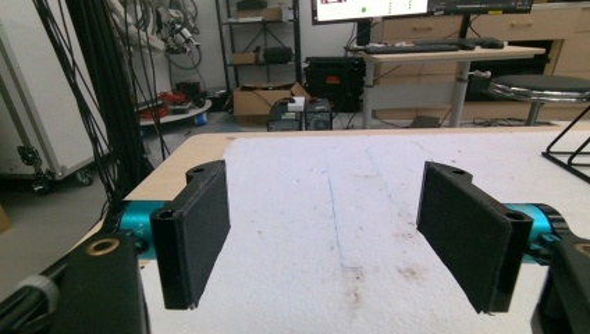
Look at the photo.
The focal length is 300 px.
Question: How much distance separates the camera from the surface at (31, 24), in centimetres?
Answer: 141.8 centimetres

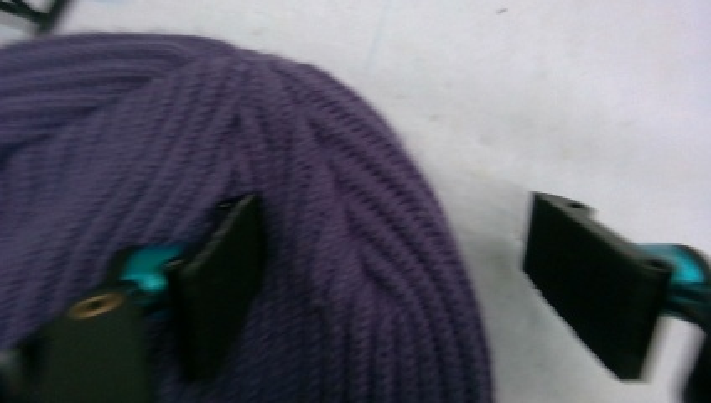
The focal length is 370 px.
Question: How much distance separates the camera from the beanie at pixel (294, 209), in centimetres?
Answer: 9.0 centimetres

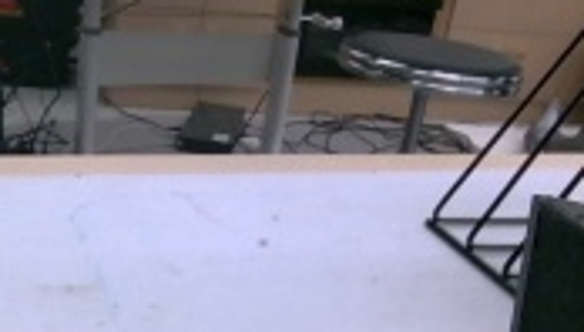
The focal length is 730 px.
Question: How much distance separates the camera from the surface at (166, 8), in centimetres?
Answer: 245.9 centimetres

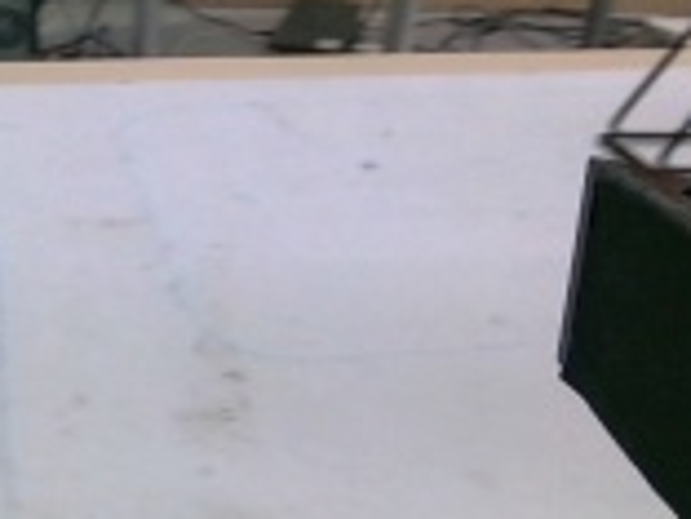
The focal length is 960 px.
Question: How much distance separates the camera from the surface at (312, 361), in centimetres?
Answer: 27.0 centimetres

